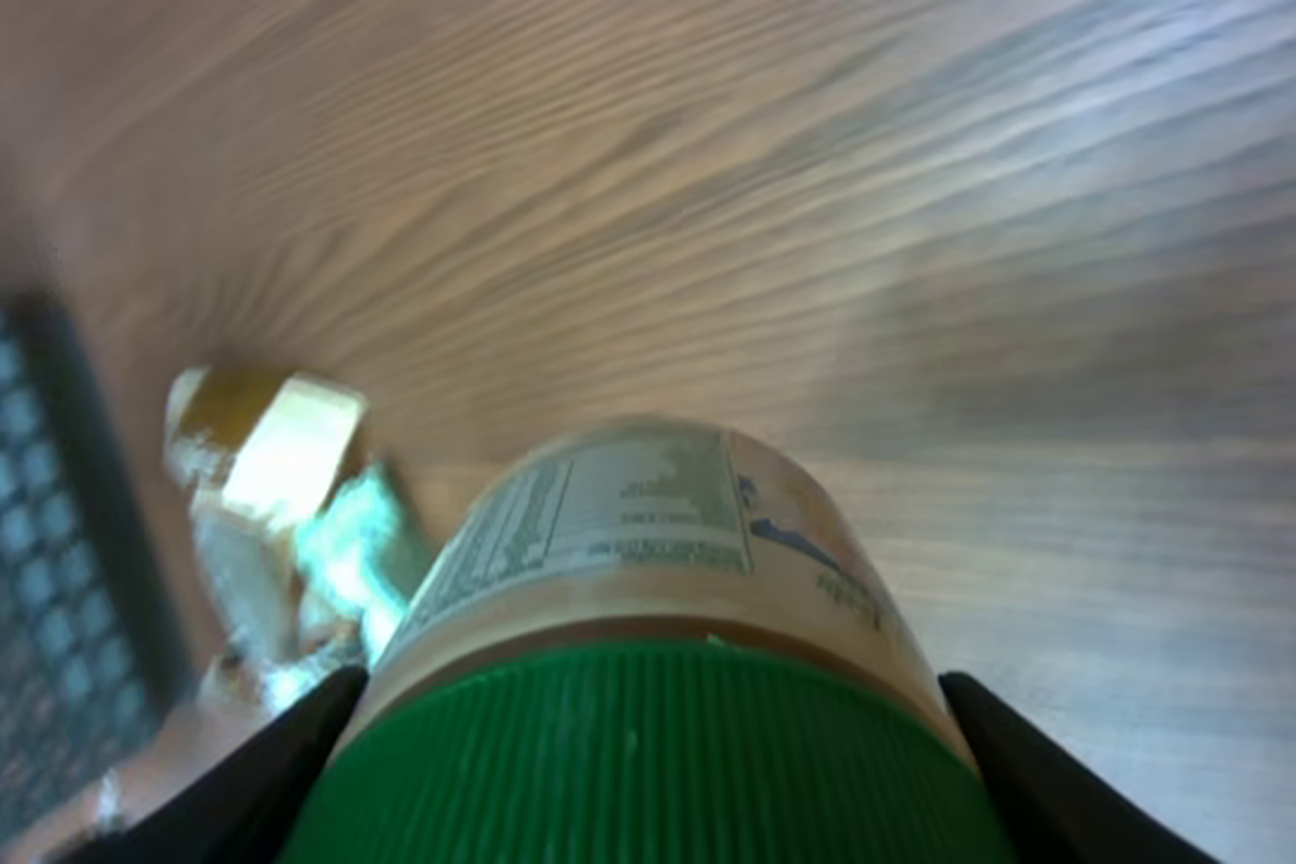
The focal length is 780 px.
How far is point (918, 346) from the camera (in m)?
0.235
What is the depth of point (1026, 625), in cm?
24.0
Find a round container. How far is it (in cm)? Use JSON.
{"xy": [651, 697], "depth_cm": 6.2}
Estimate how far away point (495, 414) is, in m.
0.341
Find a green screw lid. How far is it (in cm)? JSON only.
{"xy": [615, 752], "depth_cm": 5.8}
